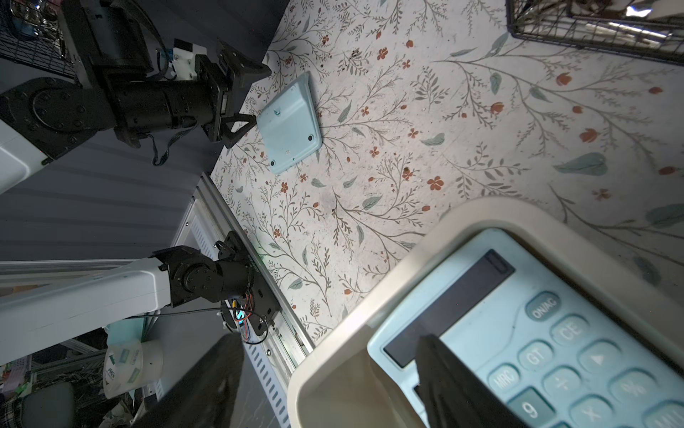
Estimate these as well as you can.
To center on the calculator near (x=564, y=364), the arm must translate right.
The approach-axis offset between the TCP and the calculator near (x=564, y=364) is 0.6 inches.
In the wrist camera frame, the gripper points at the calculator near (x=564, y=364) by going down.
